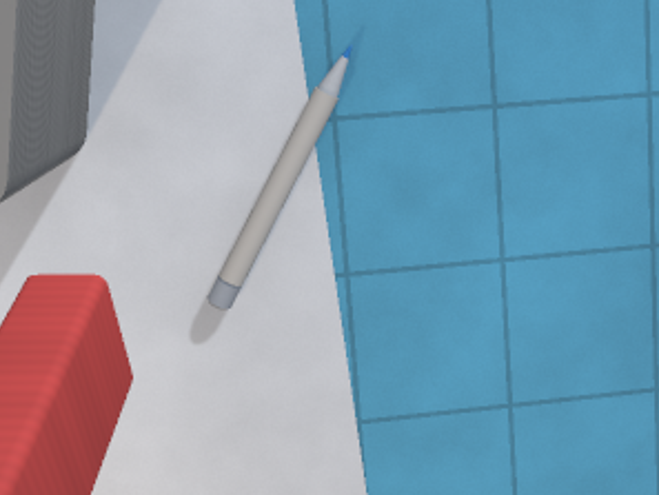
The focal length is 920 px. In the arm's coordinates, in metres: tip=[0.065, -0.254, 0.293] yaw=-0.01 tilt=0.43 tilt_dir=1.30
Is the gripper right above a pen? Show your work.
Pen: at (278, 187)
Going straight down, the gripper lands at: (376, 113)
Offset right in the image ≈ -0.033 m
Offset up in the image ≈ -0.022 m
Image right, in the arm's axes = (cos(yaw), sin(yaw)) = (cos(-0.01), sin(-0.01)) = (1.000, -0.010)
Image up, in the arm's axes = (-sin(yaw), cos(yaw)) = (0.010, 1.000)
Move = offset right × image right + offset up × image up = -0.033 × (1.000, -0.010) + (-0.022) × (0.010, 1.000) = (-0.033, -0.022) m
Target = tip + move = (0.065, -0.254) + (-0.033, -0.022) = (0.032, -0.276) m
Length of the move = √((-0.033)² + (-0.022)²) = 0.040 m
Lined up (within 0.02 m)? 0.040 ≥ 0.02, so no
